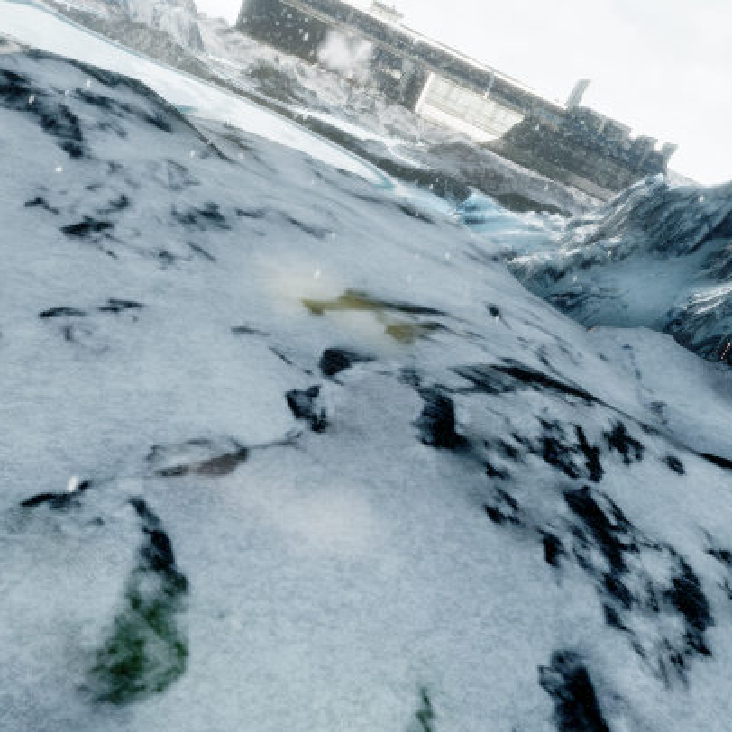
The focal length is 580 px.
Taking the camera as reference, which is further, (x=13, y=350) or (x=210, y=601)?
(x=13, y=350)

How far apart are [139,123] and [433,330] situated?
6663mm

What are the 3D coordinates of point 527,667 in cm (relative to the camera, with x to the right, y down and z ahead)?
(94, 179, 345)

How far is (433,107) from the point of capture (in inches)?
1676

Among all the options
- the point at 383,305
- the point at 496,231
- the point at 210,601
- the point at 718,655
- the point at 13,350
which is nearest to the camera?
the point at 210,601

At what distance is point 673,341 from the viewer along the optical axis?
11.5m

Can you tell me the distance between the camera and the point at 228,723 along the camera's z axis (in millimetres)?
2433

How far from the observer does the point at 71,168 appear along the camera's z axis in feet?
24.0

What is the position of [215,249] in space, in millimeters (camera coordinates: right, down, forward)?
(-1939, -1469, 7237)

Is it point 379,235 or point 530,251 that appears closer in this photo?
point 379,235

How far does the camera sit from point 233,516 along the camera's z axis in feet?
11.3

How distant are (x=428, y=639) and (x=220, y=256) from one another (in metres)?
5.27

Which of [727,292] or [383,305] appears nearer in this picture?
[383,305]

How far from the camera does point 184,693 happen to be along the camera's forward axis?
2.44m

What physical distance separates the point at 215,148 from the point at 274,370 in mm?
8360

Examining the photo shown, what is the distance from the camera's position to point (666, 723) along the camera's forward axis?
3.47 meters

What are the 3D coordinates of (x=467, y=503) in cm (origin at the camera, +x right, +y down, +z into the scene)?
(77, 108, 455)

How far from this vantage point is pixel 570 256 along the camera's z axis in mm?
13515

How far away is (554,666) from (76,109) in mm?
9763

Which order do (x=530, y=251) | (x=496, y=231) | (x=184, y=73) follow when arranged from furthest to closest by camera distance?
1. (x=184, y=73)
2. (x=496, y=231)
3. (x=530, y=251)

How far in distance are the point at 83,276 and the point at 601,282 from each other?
10.9 m

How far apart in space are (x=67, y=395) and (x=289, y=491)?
5.28 ft

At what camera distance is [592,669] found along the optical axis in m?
3.62
